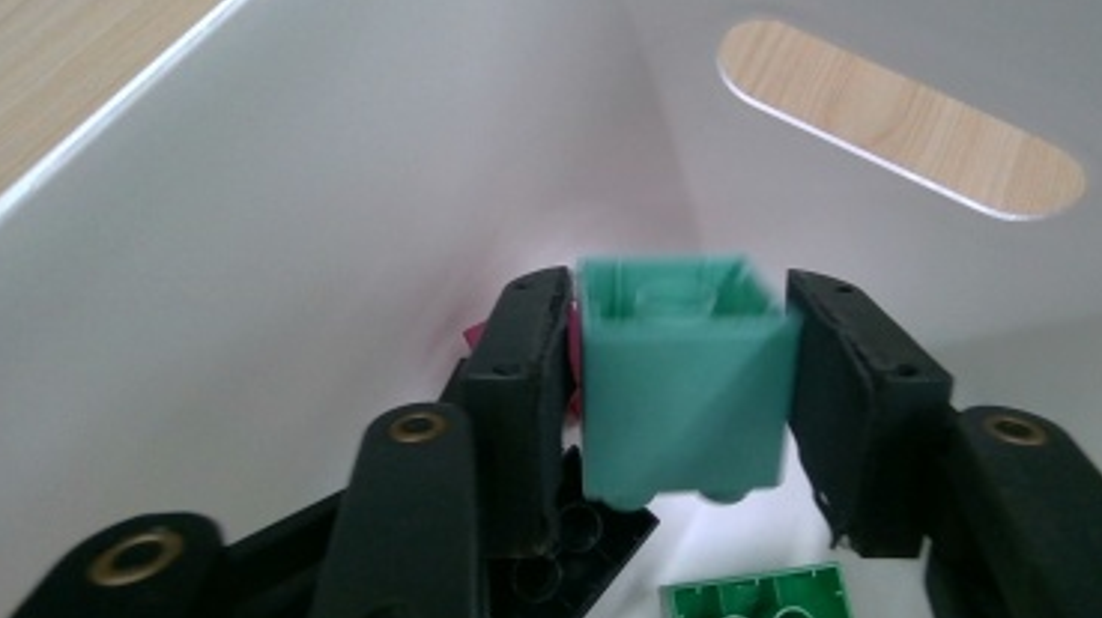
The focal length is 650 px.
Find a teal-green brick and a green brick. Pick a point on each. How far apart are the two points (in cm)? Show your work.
Teal-green brick: pixel (679, 383), depth: about 9.6 cm
Green brick: pixel (757, 613), depth: about 17.0 cm
Offset across the image: about 7.7 cm
Depth offset = 17.0 - 9.6 = 7.4 cm
Total distance = sqrt(offset across the image^2 + depth offset^2) = sqrt(7.7^2 + 7.4^2) = 10.7 cm
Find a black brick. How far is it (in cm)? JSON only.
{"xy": [574, 562], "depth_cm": 16.9}
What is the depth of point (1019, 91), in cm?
12.1
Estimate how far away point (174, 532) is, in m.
0.059
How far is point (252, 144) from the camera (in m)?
0.094
